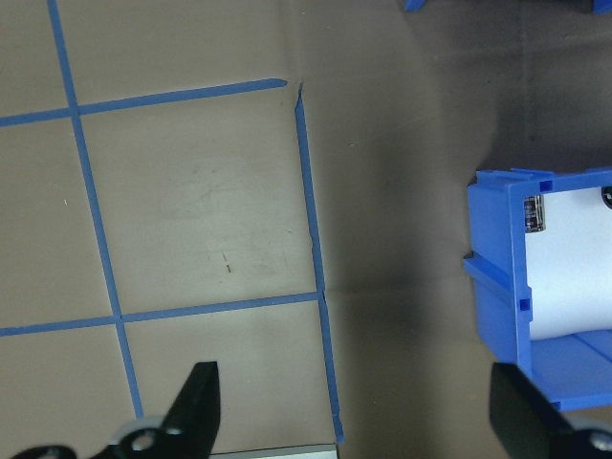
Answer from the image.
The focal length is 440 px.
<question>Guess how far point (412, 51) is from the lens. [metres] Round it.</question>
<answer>Estimated at 0.46 m.</answer>
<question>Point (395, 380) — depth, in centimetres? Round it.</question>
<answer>I'd estimate 52 cm.</answer>
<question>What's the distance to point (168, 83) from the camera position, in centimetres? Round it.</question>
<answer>About 47 cm from the camera.</answer>
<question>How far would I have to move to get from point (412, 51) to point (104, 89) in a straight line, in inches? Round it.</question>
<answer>Approximately 13 in.</answer>
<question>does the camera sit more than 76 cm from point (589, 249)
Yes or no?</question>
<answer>no</answer>
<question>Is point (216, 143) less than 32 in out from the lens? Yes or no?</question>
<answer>yes</answer>
